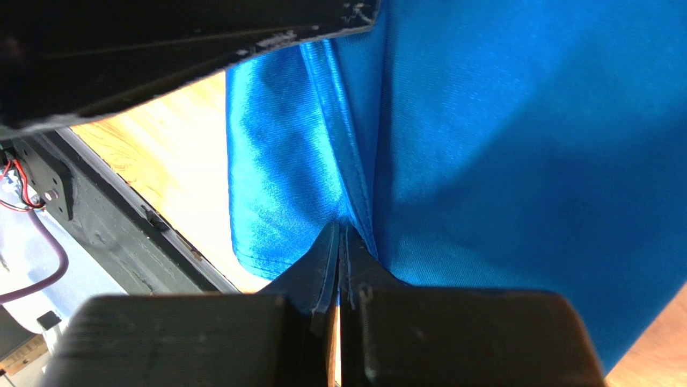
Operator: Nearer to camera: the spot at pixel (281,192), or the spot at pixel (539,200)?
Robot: spot at pixel (539,200)
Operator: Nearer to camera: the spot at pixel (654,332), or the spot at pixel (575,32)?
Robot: spot at pixel (575,32)
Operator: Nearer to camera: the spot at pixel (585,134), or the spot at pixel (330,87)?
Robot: spot at pixel (585,134)
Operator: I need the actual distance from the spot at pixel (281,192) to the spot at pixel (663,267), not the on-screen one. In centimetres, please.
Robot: 12.4
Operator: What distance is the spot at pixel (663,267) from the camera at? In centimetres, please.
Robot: 9.2
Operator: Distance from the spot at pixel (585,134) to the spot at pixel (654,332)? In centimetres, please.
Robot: 6.9
